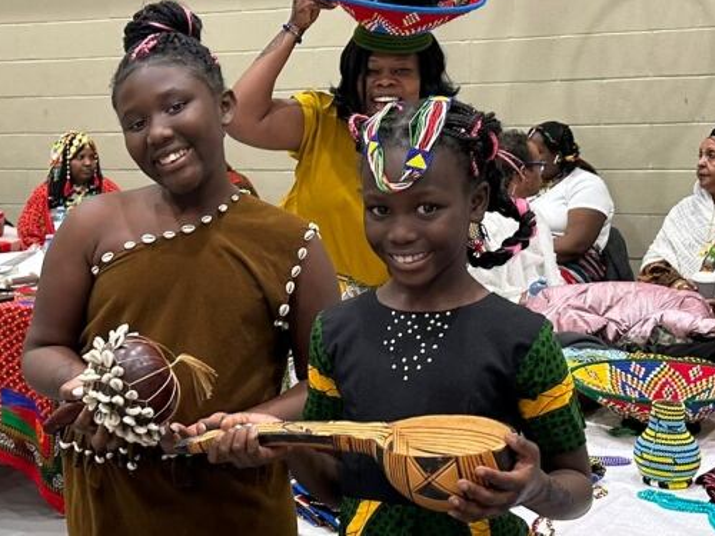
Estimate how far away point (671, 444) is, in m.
2.79
